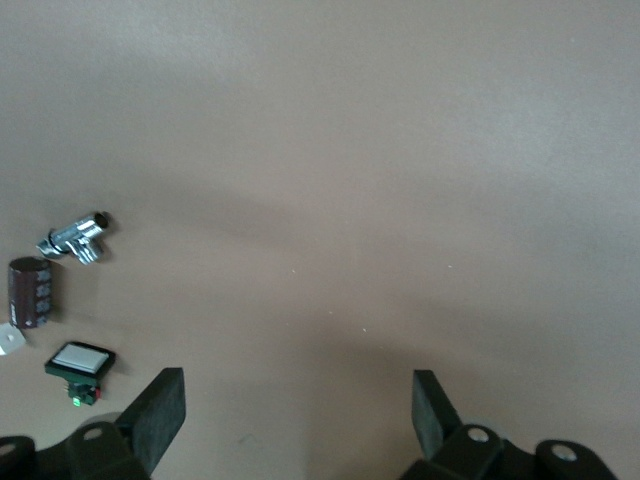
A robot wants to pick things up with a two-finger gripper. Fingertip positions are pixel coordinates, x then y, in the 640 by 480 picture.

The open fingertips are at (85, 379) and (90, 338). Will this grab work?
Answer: Yes

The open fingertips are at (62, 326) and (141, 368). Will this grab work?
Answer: No

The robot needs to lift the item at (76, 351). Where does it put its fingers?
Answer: [[47, 335], [126, 376]]

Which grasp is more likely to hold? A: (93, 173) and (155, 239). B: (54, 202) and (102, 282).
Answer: B

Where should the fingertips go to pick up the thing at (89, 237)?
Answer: [[65, 212], [104, 268]]

